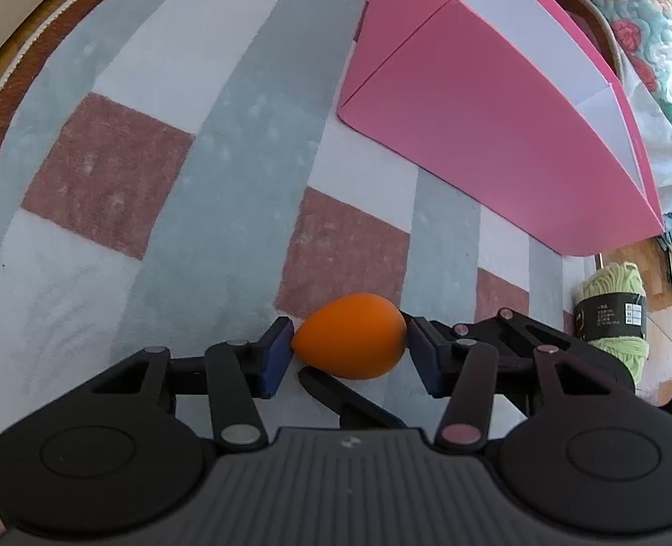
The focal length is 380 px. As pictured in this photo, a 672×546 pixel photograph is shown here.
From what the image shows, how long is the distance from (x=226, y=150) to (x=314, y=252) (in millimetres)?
69

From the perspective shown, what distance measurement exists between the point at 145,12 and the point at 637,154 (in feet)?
1.434

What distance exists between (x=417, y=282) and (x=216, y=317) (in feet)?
0.392

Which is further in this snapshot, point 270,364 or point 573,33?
point 573,33

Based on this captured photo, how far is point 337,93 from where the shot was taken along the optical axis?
0.724 feet

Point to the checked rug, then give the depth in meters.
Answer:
(109, 170), 0.145 meters

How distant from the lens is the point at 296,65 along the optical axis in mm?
209

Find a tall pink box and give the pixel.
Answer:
(471, 129)

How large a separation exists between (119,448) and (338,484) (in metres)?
0.040

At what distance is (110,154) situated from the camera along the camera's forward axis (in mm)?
146

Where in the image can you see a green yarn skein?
[611, 325]

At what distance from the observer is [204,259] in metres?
0.162

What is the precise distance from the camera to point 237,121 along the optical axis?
7.20 inches

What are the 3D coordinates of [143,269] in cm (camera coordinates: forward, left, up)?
(14.7, 8.3, 0.0)

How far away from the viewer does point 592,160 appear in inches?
7.41

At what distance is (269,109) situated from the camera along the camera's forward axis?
0.194 m

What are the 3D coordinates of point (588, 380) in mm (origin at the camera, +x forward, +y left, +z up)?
(72, -59, -27)

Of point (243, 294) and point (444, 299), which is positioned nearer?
point (243, 294)

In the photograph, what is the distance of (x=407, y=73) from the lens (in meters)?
0.168

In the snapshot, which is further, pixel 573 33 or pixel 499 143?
pixel 573 33
